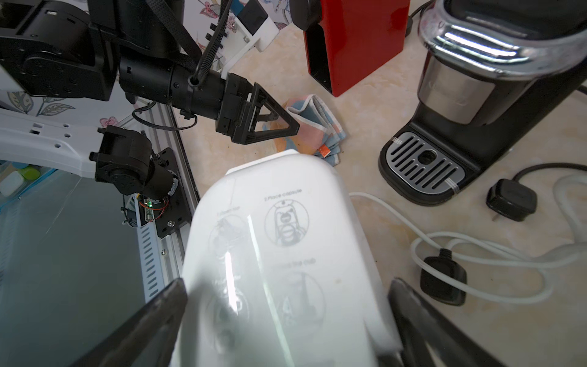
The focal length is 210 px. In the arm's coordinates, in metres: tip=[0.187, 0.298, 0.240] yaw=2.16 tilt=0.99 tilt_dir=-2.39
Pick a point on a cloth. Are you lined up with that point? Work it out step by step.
Cloth: pixel (319, 138)
Where the gripper would land, going straight down: (288, 293)
Offset right in the image ≈ 0.009 m
Offset up in the image ≈ 0.222 m
Image right, in the arm's axes = (cos(yaw), sin(yaw)) = (cos(2.16), sin(2.16)) = (-0.556, 0.831)
Image up, in the arm's axes = (-sin(yaw), cos(yaw)) = (-0.831, -0.556)
Move = offset right * image right + offset up * image up = 0.009 * (-0.556, 0.831) + 0.222 * (-0.831, -0.556) = (-0.189, -0.116) m
Goal = tip + move = (0.187, 0.298) + (-0.189, -0.116) = (-0.002, 0.182) m
Length of the move = sqrt((-0.189)^2 + (-0.116)^2) = 0.222 m
Lined up (within 0.02 m)? 0.222 >= 0.02, so no
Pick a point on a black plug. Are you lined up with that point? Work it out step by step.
Black plug: pixel (439, 289)
Where the gripper would land, going straight down: (288, 293)
Offset right in the image ≈ 0.133 m
Offset up in the image ≈ 0.008 m
Image right, in the arm's axes = (cos(yaw), sin(yaw)) = (cos(2.16), sin(2.16)) = (-0.556, 0.831)
Image up, in the arm's axes = (-sin(yaw), cos(yaw)) = (-0.831, -0.556)
Move = offset right * image right + offset up * image up = 0.133 * (-0.556, 0.831) + 0.008 * (-0.831, -0.556) = (-0.081, 0.106) m
Goal = tip + move = (0.187, 0.298) + (-0.081, 0.106) = (0.106, 0.404) m
Length of the move = sqrt((-0.081)^2 + 0.106^2) = 0.133 m
Lined up (within 0.02 m)? 0.133 >= 0.02, so no
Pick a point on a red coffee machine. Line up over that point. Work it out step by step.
Red coffee machine: pixel (353, 31)
Where the gripper would land, going straight down: (288, 293)
Offset right in the image ≈ 0.086 m
Offset up in the image ≈ 0.373 m
Image right, in the arm's axes = (cos(yaw), sin(yaw)) = (cos(2.16), sin(2.16)) = (-0.556, 0.831)
Image up, in the arm's axes = (-sin(yaw), cos(yaw)) = (-0.831, -0.556)
Move = offset right * image right + offset up * image up = 0.086 * (-0.556, 0.831) + 0.373 * (-0.831, -0.556) = (-0.358, -0.136) m
Goal = tip + move = (0.187, 0.298) + (-0.358, -0.136) = (-0.171, 0.162) m
Length of the move = sqrt((-0.358)^2 + (-0.136)^2) = 0.383 m
Lined up before moving (within 0.02 m)? 0.383 >= 0.02, so no
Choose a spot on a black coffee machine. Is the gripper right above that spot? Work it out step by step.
Black coffee machine: pixel (506, 64)
Where the gripper would land, going straight down: (288, 293)
Offset right in the image ≈ 0.136 m
Offset up in the image ≈ 0.115 m
Image right, in the arm's axes = (cos(yaw), sin(yaw)) = (cos(2.16), sin(2.16)) = (-0.556, 0.831)
Image up, in the arm's axes = (-sin(yaw), cos(yaw)) = (-0.831, -0.556)
Move = offset right * image right + offset up * image up = 0.136 * (-0.556, 0.831) + 0.115 * (-0.831, -0.556) = (-0.171, 0.049) m
Goal = tip + move = (0.187, 0.298) + (-0.171, 0.049) = (0.016, 0.347) m
Length of the move = sqrt((-0.171)^2 + 0.049^2) = 0.178 m
Lined up (within 0.02 m)? 0.178 >= 0.02, so no
